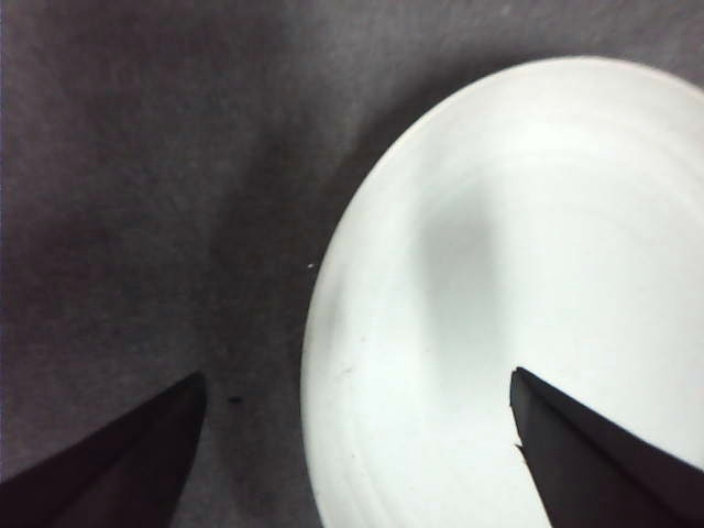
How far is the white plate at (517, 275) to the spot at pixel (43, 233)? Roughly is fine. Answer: roughly 15 centimetres
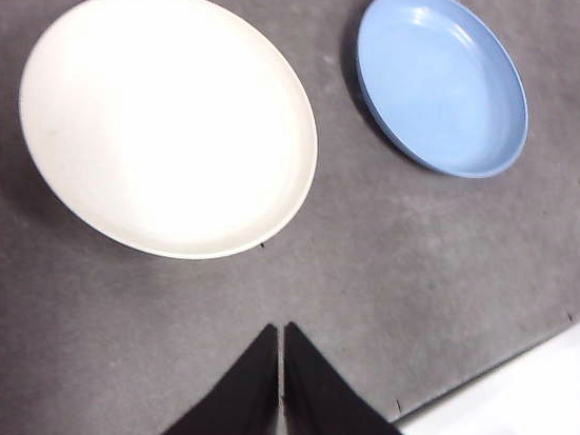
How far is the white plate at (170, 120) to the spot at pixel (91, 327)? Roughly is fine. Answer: roughly 15 centimetres
